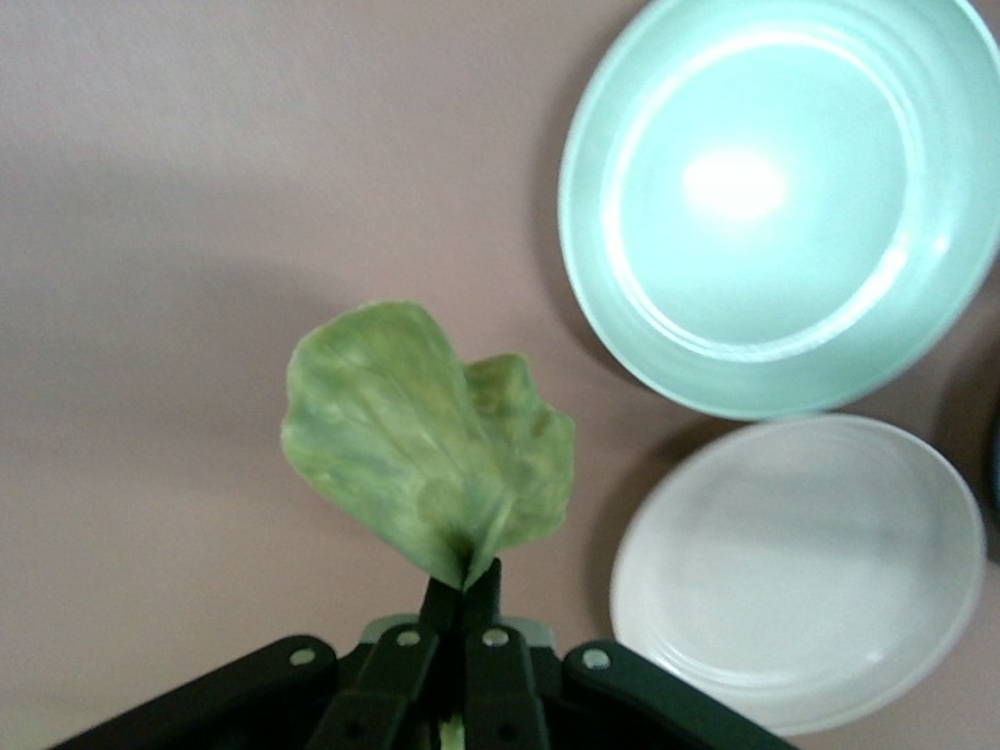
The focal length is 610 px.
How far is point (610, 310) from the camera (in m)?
0.276
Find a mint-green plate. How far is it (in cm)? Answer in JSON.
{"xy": [778, 183], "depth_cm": 27.4}
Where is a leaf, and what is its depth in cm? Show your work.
Location: (442, 452)
Opposite edges: (303, 337), (558, 526)
Apparent size = sqrt((558 - 303)^2 + (526 - 337)^2) = 317 px
Physical size: about 7.9 cm
Distance from the camera = focal length * physical size / apparent size = 610 * 7.9 / 317 = 15.2 cm
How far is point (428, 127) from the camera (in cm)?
27.0
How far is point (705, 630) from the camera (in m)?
0.340
